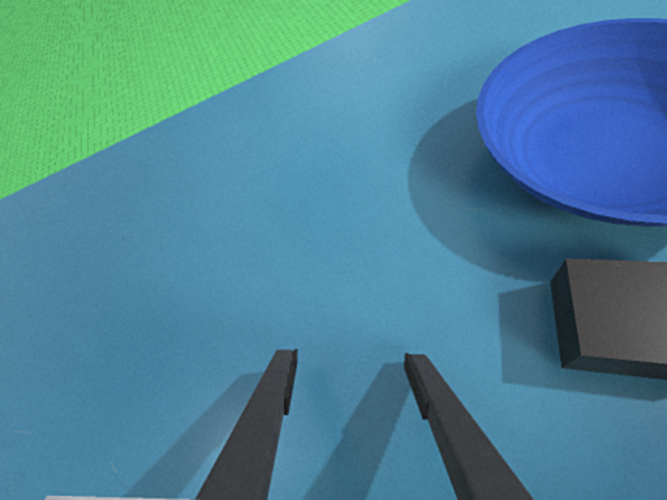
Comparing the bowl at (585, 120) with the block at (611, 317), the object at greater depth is the bowl.
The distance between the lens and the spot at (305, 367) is 146 millimeters.
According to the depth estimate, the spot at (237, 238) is 189 millimeters from the camera.
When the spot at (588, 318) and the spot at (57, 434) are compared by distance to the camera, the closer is the spot at (588, 318).
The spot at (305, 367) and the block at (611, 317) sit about 109 millimeters from each other.
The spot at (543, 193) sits 128 millimeters from the camera.
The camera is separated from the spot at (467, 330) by 139 millimeters.
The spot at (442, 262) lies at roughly 155 millimeters from the camera.
